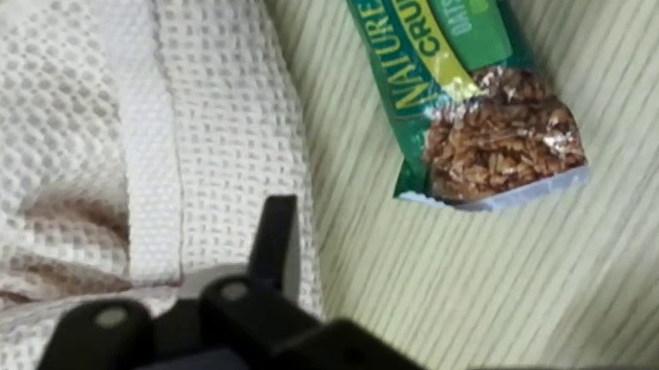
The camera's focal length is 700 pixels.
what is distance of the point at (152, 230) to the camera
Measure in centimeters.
around 22.1 cm
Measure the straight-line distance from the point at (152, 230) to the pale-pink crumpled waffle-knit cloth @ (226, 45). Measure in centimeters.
around 6.6 cm
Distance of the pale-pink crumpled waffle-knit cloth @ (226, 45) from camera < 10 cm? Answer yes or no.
no
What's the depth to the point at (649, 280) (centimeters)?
around 23.2 cm
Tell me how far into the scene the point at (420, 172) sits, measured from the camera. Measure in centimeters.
around 19.8 cm
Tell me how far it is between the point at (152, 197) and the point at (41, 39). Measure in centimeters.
around 5.7 cm
